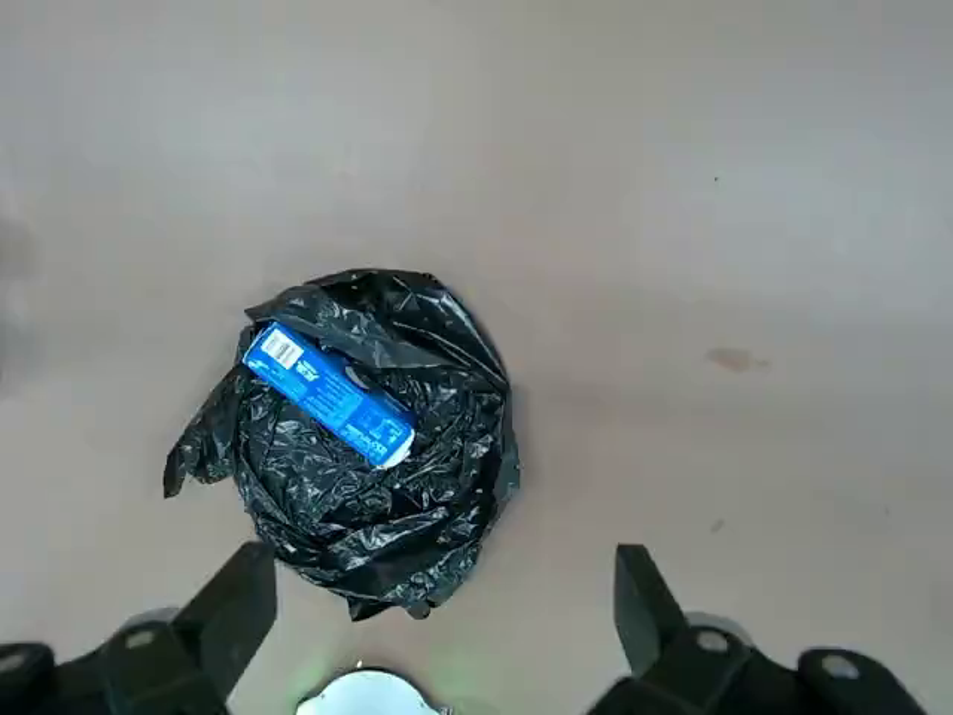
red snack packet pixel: no red snack packet in view
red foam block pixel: red foam block not found
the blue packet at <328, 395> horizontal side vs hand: left
